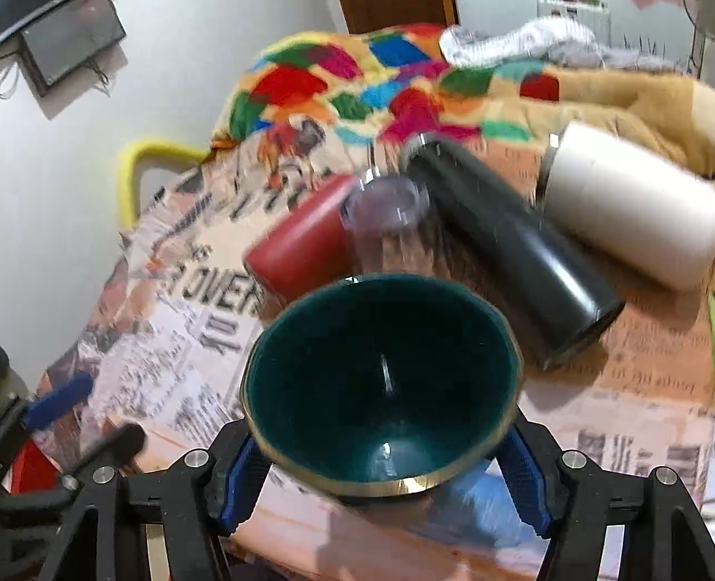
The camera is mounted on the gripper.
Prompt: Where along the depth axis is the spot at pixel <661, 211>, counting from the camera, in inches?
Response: 6 in.

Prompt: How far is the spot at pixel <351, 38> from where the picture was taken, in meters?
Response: 0.80 m.

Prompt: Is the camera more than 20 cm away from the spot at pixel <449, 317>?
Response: No.

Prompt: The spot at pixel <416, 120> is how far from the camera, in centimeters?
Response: 53 cm.

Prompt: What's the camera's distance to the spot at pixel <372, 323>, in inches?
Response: 5 in.

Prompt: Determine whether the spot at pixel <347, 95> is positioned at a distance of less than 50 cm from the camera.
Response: No.

